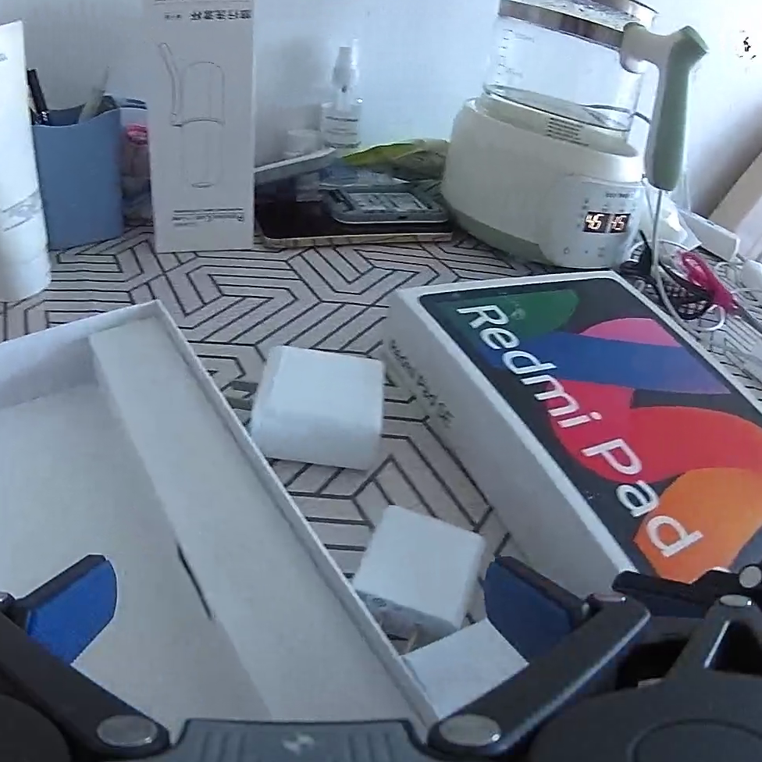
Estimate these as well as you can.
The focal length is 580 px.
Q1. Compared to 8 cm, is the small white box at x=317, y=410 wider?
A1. no

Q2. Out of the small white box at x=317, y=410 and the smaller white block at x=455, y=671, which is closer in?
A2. smaller white block

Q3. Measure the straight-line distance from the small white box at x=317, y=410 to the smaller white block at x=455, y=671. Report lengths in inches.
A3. 4.8

